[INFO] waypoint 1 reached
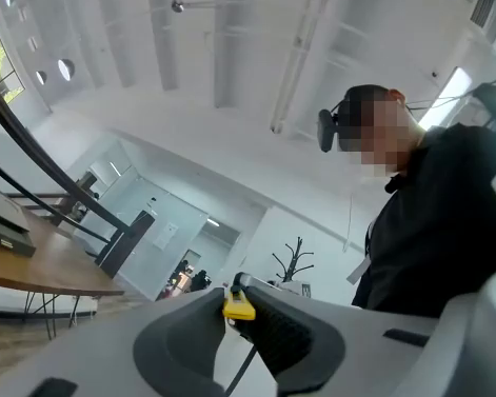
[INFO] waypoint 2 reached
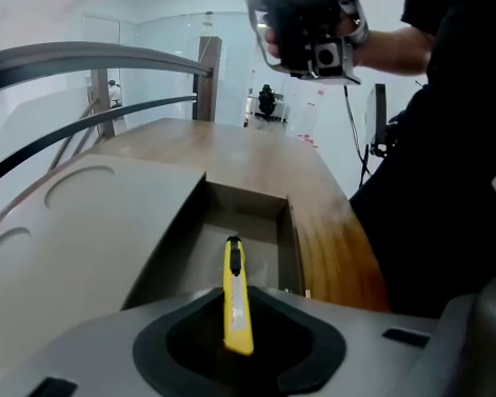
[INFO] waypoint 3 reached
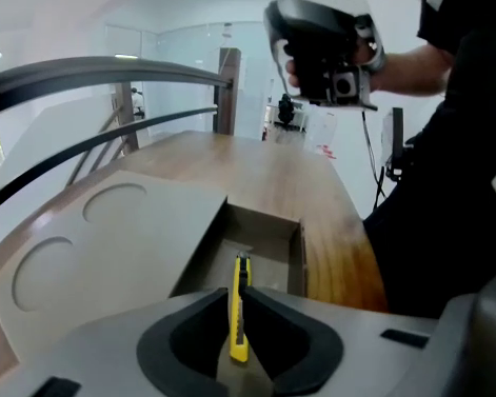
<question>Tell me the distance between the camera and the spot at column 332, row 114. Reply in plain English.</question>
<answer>Estimated at 2.2 m.</answer>
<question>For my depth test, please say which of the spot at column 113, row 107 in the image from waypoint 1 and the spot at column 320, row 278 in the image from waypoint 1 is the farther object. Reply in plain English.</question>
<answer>The farther one is the spot at column 113, row 107 in the image from waypoint 1.</answer>
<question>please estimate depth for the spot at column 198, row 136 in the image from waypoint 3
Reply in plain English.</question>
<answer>Roughly 0.6 m.</answer>
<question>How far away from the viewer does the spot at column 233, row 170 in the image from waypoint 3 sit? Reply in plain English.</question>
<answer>Depth: 0.4 m.</answer>
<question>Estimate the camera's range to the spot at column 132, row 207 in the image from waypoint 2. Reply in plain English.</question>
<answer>I'd say 0.1 m.</answer>
